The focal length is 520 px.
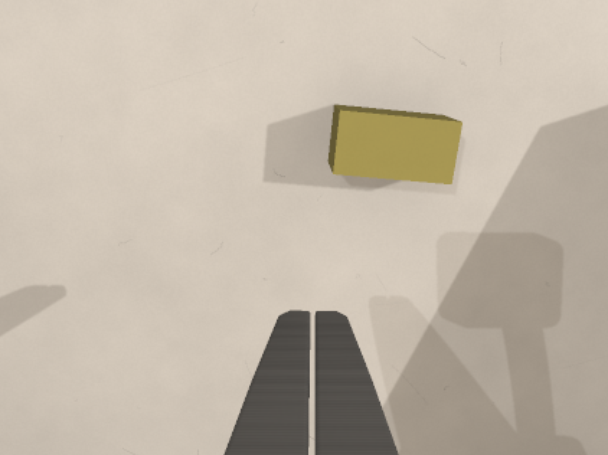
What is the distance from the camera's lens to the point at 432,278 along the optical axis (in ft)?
0.680

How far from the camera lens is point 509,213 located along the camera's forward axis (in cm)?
20.0

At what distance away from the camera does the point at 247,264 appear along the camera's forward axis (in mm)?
203

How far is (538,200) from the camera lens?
19.8cm

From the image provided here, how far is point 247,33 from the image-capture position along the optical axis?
0.176 metres

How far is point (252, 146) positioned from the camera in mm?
189

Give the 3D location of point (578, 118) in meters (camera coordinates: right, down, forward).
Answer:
(0.101, -0.040, 0.189)

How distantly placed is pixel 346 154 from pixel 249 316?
80mm

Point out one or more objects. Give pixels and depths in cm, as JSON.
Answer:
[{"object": "block", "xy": [394, 144], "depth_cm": 16.7}]

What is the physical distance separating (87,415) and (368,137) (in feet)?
0.538

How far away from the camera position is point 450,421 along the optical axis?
22.9cm

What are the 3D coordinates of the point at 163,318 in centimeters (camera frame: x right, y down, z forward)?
(-5.6, 3.6, 20.9)

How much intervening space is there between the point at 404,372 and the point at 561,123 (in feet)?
0.383

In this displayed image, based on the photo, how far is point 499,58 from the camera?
0.181 metres
